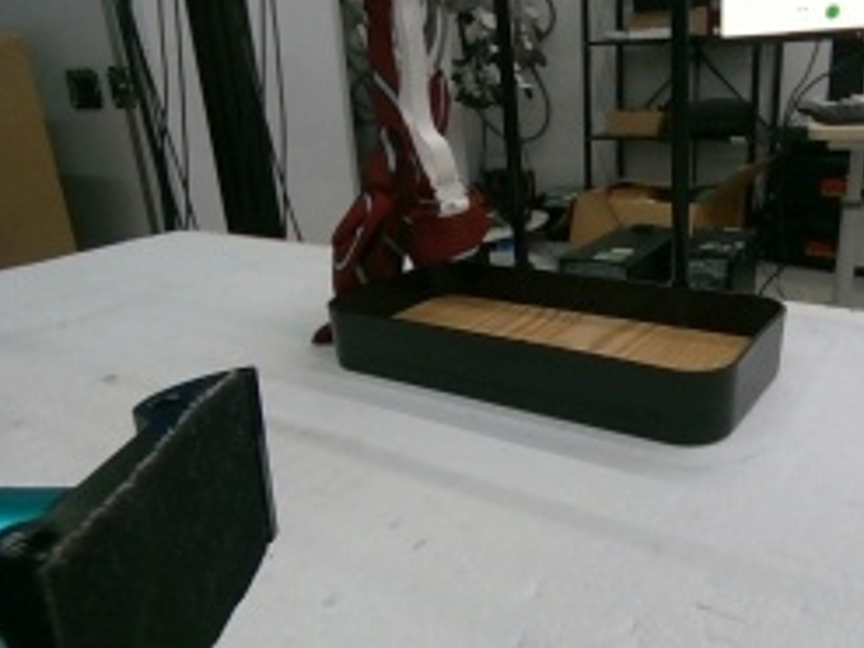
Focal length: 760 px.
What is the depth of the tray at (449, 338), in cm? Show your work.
Actual size ≈ 19.7 cm
Edges: (334, 325), (776, 376)
Apparent size = √((776 − 334)² + (376 − 325)²) = 445 px
Depth = focal length × actual size ÷ apparent size = 760 × 19.7 ÷ 445 = 33.6 cm
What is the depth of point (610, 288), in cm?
38.2
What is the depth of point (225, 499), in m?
0.08
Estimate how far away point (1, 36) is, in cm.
173.3
